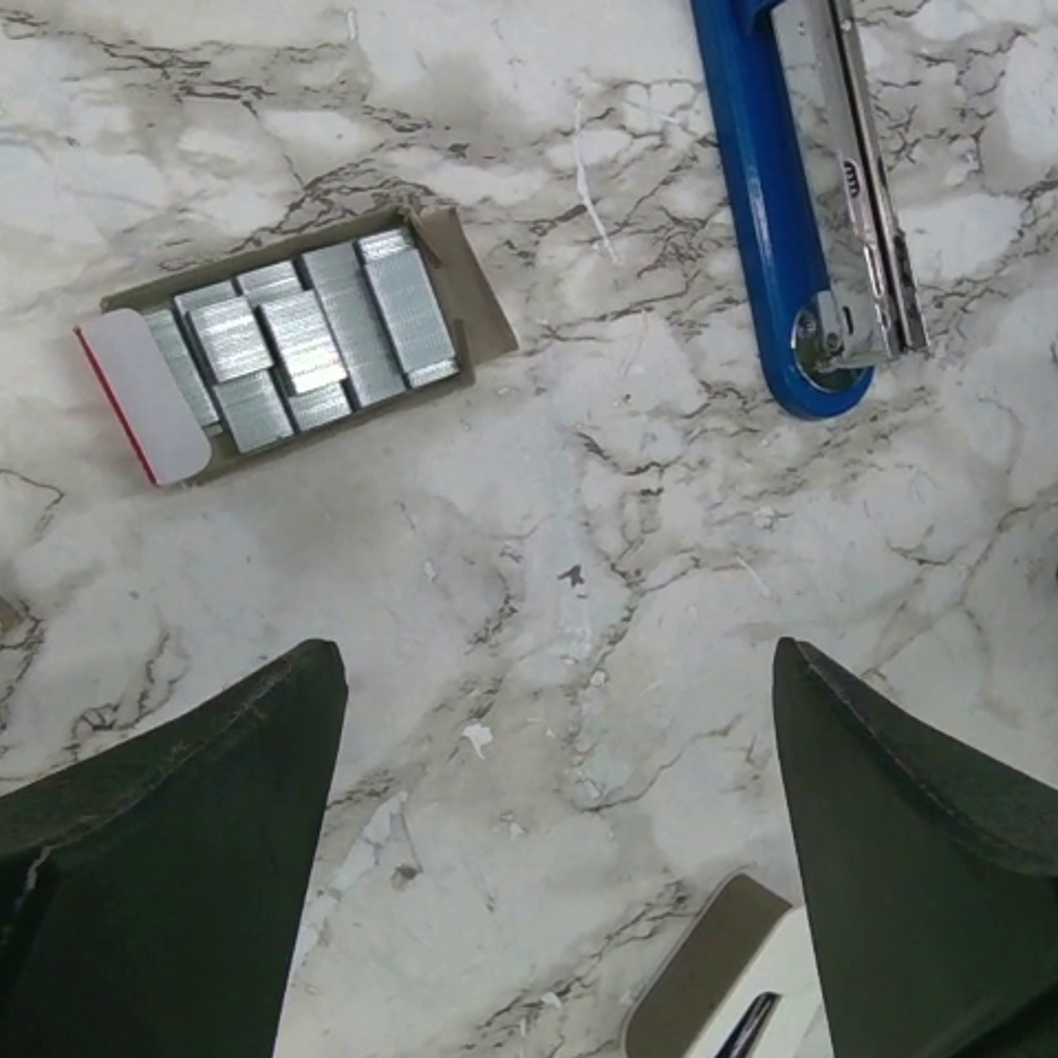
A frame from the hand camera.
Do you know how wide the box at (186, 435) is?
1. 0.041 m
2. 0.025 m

1. 0.041 m

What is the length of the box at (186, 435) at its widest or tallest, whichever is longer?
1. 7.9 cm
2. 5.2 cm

1. 7.9 cm

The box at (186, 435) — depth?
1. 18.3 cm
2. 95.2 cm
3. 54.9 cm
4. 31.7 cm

1. 18.3 cm

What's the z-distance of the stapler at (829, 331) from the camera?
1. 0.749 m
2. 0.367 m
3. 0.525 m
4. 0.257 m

4. 0.257 m

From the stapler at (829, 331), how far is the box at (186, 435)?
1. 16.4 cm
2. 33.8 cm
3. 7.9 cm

1. 16.4 cm

